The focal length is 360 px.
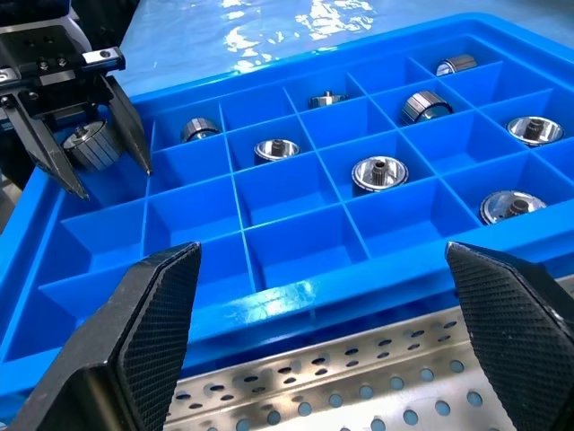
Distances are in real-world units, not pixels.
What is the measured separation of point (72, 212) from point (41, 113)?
2.42 inches

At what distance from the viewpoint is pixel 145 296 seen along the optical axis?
2.72 inches

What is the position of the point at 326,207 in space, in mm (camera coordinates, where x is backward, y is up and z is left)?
(-184, 4, -23)

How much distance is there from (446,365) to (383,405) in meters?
0.035

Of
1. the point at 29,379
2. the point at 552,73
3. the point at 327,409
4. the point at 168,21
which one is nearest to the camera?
the point at 29,379

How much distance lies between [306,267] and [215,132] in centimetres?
13.3

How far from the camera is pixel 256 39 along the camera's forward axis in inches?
19.53

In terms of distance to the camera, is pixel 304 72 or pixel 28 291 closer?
pixel 28 291

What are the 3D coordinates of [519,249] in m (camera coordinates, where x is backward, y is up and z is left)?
(-0.136, -0.013, -0.093)

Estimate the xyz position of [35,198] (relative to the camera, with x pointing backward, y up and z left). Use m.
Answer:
(-0.207, 0.010, 0.145)

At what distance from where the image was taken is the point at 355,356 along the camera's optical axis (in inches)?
6.15

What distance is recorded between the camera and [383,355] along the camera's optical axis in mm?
161

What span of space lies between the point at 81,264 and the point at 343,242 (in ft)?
0.519

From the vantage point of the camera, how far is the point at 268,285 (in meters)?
0.194

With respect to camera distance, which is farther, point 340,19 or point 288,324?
point 340,19

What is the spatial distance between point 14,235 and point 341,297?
0.561 feet

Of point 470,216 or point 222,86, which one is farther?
point 222,86

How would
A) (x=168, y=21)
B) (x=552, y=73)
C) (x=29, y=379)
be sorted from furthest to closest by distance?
(x=168, y=21) > (x=552, y=73) > (x=29, y=379)

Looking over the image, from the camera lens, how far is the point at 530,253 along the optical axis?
14.0cm

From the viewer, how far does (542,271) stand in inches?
2.90

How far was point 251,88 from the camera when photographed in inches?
11.11

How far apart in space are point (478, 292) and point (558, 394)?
1.13 inches

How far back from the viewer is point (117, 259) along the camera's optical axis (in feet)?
0.732
